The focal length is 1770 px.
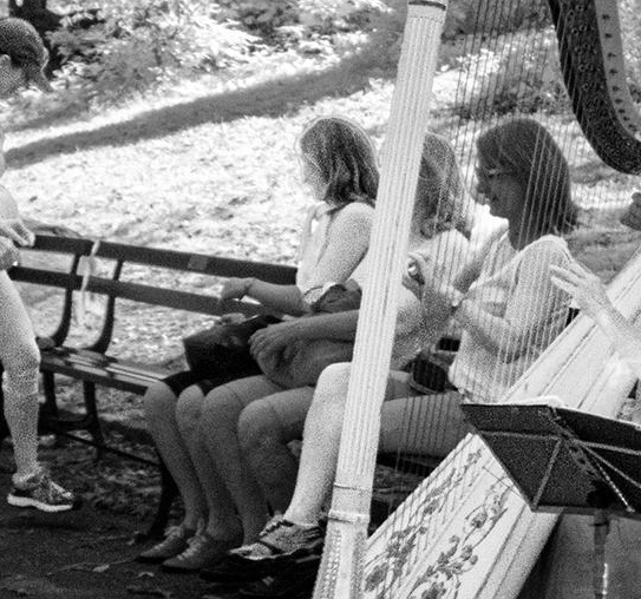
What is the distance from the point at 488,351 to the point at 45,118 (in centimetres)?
1302

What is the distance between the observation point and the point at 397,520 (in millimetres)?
4672

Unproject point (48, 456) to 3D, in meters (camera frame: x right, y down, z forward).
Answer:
(-1.31, 0.76, 8.48)

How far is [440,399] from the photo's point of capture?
540 cm

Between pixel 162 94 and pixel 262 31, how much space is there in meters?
2.19

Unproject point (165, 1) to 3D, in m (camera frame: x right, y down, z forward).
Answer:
(-1.57, -3.03, 18.01)

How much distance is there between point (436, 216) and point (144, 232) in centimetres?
711

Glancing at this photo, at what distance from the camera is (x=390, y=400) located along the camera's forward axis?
5.61 metres

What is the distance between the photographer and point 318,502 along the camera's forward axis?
5.52 m

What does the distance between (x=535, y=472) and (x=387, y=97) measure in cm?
1070

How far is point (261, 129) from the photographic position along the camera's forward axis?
1456cm

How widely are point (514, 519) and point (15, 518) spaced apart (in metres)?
3.36

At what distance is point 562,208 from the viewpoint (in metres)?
5.05

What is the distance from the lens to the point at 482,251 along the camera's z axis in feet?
17.6

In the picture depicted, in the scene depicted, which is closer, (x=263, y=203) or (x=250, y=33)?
(x=263, y=203)

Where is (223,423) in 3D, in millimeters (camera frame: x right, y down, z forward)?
(-329, 424, 6002)

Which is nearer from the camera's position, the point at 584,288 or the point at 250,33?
the point at 584,288

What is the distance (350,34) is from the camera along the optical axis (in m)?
17.5

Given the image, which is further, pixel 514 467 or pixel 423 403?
pixel 423 403

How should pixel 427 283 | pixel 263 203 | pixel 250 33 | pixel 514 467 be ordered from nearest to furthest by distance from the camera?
pixel 514 467
pixel 427 283
pixel 263 203
pixel 250 33

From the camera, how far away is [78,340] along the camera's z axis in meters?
9.68

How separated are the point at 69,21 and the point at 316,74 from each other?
14.1 feet

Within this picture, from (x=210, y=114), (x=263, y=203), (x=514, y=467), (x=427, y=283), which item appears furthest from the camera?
(x=210, y=114)
